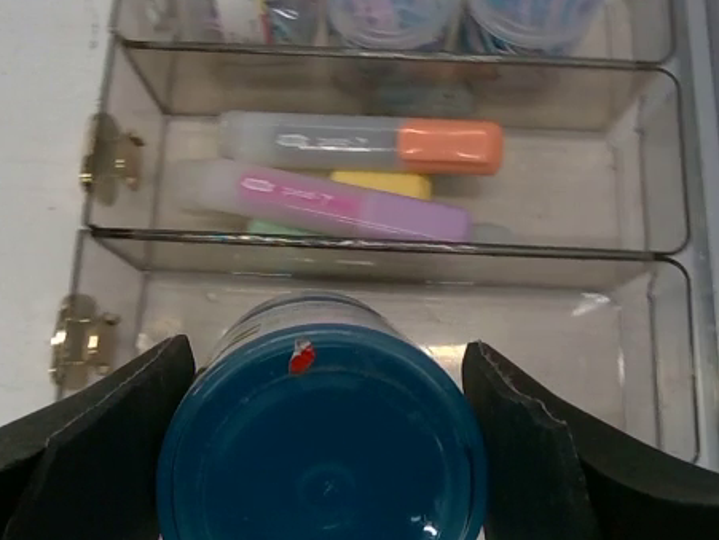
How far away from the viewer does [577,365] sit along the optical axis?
283 mm

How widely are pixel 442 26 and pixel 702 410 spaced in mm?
211

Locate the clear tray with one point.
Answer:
[675,199]

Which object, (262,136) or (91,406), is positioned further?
(262,136)

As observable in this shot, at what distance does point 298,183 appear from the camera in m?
0.272

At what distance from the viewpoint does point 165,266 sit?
0.939ft

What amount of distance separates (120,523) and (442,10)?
0.776ft

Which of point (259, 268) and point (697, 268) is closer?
point (259, 268)

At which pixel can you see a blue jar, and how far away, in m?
(321,494), 0.112 m

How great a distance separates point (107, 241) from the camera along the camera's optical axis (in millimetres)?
252

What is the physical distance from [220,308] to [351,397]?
0.614 feet

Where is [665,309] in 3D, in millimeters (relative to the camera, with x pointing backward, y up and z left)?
(-292, -19, -144)

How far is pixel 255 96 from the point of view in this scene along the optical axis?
294mm

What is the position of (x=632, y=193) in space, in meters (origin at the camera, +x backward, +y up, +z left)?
(-0.301, 0.037, -0.131)

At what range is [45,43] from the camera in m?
0.320

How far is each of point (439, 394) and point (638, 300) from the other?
0.697ft

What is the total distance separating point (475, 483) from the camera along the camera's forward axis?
4.47 inches

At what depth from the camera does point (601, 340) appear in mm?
286

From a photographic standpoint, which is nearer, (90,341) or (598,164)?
(90,341)
